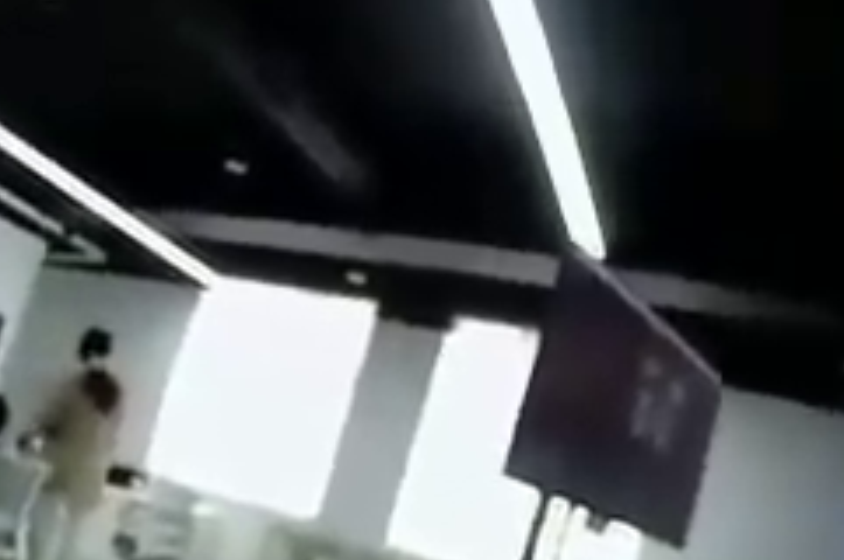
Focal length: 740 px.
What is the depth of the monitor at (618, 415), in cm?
120.9
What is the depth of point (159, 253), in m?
5.21
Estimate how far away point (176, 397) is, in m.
5.57
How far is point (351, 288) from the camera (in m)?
5.43
